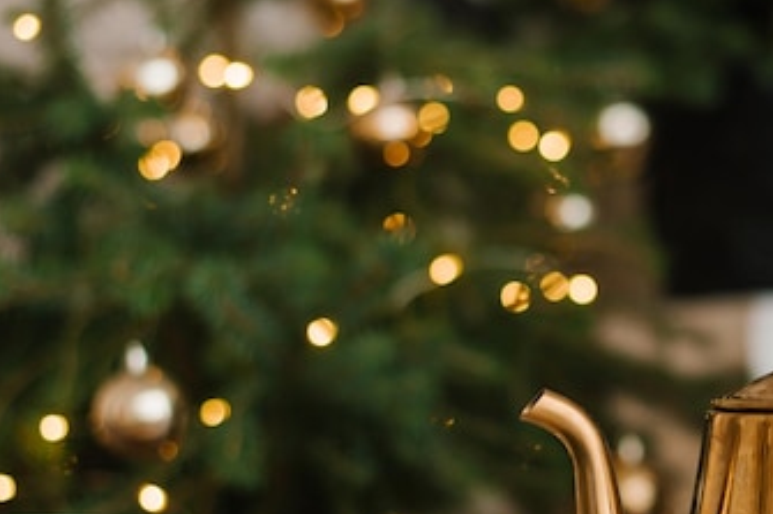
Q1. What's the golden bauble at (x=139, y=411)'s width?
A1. Roughly 0.2 feet.

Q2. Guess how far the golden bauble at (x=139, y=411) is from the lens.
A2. Roughly 5.2 feet.

